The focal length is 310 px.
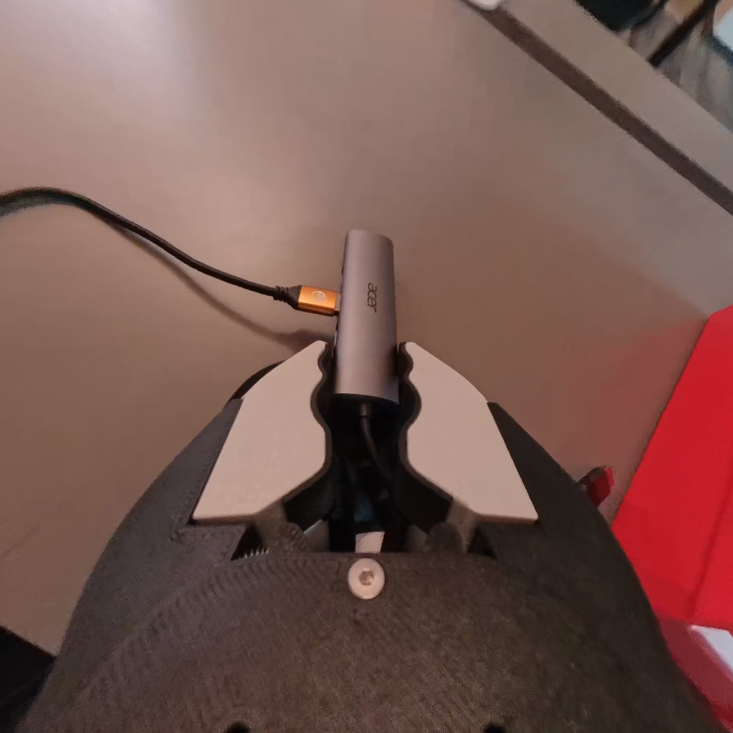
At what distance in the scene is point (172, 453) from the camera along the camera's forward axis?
134 millimetres

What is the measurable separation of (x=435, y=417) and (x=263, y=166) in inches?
7.61

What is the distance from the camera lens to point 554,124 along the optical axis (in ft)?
0.99

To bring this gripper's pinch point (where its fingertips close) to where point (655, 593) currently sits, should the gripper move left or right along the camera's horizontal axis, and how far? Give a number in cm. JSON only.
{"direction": "right", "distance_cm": 12.8}

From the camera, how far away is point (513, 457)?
0.249ft

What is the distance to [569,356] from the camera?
0.711ft

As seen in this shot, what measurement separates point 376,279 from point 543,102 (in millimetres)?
321

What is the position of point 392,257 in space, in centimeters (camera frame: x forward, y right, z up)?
(17.1, 1.5, 6.0)

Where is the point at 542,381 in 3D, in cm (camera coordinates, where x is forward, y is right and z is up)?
(20.3, 11.6, -1.0)

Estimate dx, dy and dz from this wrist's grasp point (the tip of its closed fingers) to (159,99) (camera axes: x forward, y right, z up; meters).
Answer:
(0.040, -0.124, 0.152)

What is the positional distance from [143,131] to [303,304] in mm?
145

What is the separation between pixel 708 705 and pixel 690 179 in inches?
18.68

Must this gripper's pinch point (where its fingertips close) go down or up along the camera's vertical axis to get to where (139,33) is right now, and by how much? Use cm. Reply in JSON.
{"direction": "up", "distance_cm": 20.2}

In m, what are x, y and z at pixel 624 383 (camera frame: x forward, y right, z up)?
(0.224, 0.188, -0.012)

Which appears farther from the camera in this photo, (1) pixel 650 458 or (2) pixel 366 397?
(1) pixel 650 458

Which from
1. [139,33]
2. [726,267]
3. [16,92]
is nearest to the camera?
[16,92]

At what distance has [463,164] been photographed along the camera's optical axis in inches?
9.72

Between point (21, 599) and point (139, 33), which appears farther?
point (139, 33)

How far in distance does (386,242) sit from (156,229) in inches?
4.80

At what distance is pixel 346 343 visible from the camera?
136mm

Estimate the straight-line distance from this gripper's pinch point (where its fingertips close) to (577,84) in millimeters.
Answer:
431

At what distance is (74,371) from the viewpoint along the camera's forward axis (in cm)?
13.3

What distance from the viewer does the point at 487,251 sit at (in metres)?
0.23

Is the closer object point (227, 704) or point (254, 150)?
point (227, 704)

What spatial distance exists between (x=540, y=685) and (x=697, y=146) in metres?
0.60

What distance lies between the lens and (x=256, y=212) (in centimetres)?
18.1

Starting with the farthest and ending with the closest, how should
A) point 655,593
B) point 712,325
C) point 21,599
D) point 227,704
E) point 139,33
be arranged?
point 712,325 > point 139,33 > point 655,593 > point 21,599 > point 227,704
